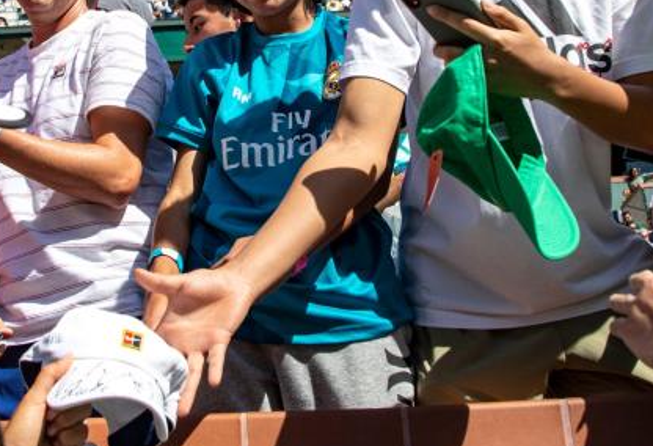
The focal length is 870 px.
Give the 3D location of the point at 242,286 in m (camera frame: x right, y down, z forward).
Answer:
(-0.18, 0.13, 1.83)

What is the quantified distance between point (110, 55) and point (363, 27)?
954mm

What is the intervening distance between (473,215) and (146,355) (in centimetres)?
96

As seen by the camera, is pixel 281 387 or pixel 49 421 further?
pixel 281 387

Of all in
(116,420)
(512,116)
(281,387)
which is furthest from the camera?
(281,387)

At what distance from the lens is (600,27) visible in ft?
7.70

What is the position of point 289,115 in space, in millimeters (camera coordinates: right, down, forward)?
(-115, -333, 2671)

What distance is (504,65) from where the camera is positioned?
1912 millimetres

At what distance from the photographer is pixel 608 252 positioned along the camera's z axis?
7.57ft

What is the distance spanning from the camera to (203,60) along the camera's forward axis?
286 cm

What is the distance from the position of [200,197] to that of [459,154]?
1.08 m

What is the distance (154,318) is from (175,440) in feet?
1.31

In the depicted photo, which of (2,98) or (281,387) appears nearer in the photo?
(281,387)

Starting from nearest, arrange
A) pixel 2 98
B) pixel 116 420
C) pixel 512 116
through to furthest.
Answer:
pixel 116 420 < pixel 512 116 < pixel 2 98

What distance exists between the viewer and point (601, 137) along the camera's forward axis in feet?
7.45

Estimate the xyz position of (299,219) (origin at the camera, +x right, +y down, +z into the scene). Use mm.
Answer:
(-64, -11, 1994)

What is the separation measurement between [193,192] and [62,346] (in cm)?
106

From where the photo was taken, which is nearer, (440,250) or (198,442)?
(198,442)

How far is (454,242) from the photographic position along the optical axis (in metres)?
2.28

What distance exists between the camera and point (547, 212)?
6.12ft

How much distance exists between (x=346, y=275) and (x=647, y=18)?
1.06 meters

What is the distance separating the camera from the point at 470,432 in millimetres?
1913

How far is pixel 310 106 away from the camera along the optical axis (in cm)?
268
